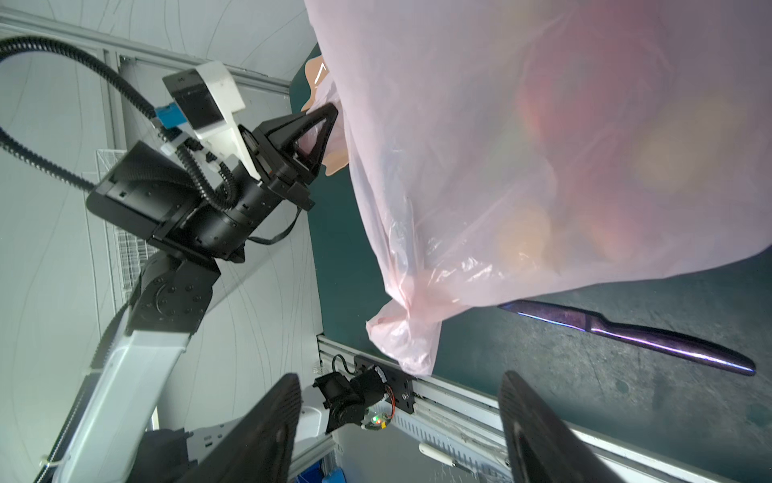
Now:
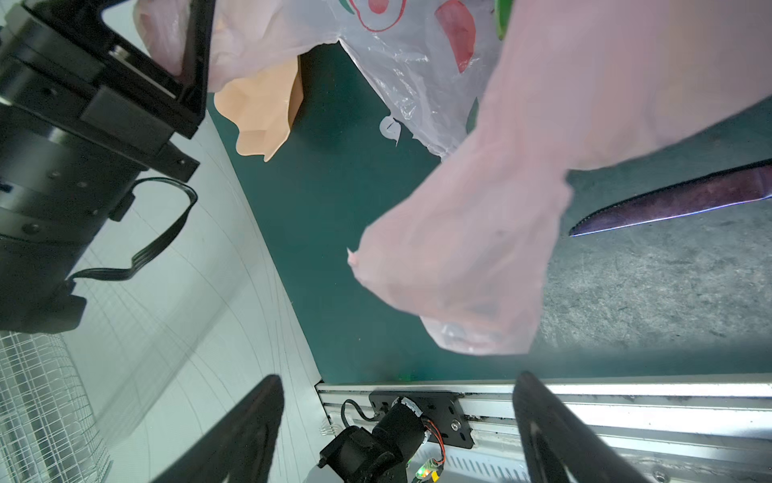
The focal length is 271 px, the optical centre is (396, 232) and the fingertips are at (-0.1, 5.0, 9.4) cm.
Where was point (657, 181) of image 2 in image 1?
[547, 299]
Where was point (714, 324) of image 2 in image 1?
[552, 387]
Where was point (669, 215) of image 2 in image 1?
[545, 319]
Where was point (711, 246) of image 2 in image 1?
[561, 344]
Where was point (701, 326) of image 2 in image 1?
[546, 385]
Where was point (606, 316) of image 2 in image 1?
[505, 362]
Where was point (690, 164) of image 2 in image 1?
[562, 297]
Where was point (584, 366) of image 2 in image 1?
[488, 386]
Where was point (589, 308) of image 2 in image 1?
[497, 353]
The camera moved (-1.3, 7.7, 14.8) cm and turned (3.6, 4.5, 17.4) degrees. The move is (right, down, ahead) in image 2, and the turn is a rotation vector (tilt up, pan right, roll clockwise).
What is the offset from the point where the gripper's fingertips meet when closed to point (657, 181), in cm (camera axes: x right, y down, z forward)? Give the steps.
In image 1: (547, 299)
Lens distortion: small
Without the rotation = (547, 299) rotated by (-3.6, -4.5, -17.4) degrees = (537, 270)
Shift in x = 537 - 657 = -120 px
Pixels from centre = 537 - 396 = 141 px
Depth = (focal length · move right - pixels from centre · move ahead) / shift = (271 · (-1.3) - 141 · 14.8) / (-120) = (-352.3 - 2086.8) / (-120) = -2439.1 / (-120) = 20.3 cm
Right of the camera ≈ 19.6 cm
Down from the camera ≈ -3.6 cm
Offset = (right, down, depth) - fingertips = (19.6, -3.6, 20.3) - (-0.1, 5.0, 9.4) = (19.7, -8.6, 10.9) cm
Between the fingers? no
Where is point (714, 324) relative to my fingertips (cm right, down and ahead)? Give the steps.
In image 1: (552, 387)
Lens distortion: small
Without the rotation = (552, 387) rotated by (-3.6, -4.5, -17.4) degrees = (570, 351)
Shift in x = 570 - 714 = -144 px
Pixels from centre = 570 - 396 = 174 px
Depth = (focal length · move right - pixels from centre · move ahead) / shift = (271 · (-1.3) - 174 · 14.8) / (-144) = (-352.3 - 2575.2) / (-144) = -2927.5 / (-144) = 20.3 cm
Right of the camera ≈ 24.0 cm
Down from the camera ≈ 6.5 cm
Offset = (right, down, depth) - fingertips = (24.0, 6.5, 20.3) - (-0.1, 5.0, 9.4) = (24.1, 1.5, 10.9) cm
Between the fingers? no
